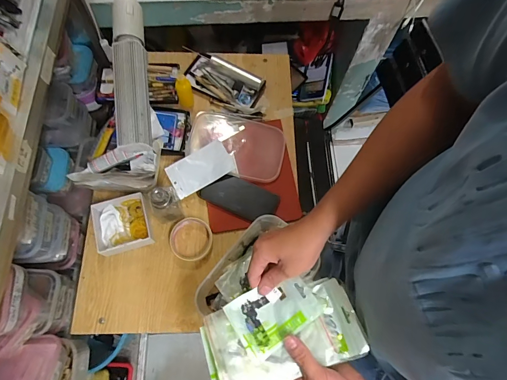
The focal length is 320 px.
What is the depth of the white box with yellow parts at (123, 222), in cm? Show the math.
Opposite edges: (93, 233), (148, 219)
Real size ≈ 11.5 cm
Apparent size = √((148 - 93)² + (233 - 219)²) = 57 px
Distance from the camera = focal length · real size / apparent size = 320 · 11.5 / 57 = 64.6 cm
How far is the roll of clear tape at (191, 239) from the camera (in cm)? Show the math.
Opposite edges: (191, 217), (191, 262)
Real size ≈ 9.5 cm
Apparent size = 262 - 217 = 45 px
Distance from the camera = focal length · real size / apparent size = 320 · 9.5 / 45 = 67.6 cm
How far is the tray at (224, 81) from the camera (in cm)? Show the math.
Opposite edges: (190, 64), (259, 98)
Real size ≈ 19.1 cm
Apparent size = √((259 - 190)² + (98 - 64)²) = 77 px
Distance from the camera = focal length · real size / apparent size = 320 · 19.1 / 77 = 79.4 cm
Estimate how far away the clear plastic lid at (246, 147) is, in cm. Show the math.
Opposite edges: (191, 130), (283, 161)
Real size ≈ 22.7 cm
Apparent size = √((283 - 191)² + (161 - 130)²) = 97 px
Distance from the camera = focal length · real size / apparent size = 320 · 22.7 / 97 = 74.9 cm
